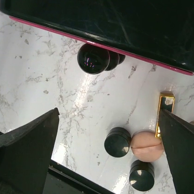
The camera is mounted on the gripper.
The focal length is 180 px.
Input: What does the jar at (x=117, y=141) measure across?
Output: ~0.04 m
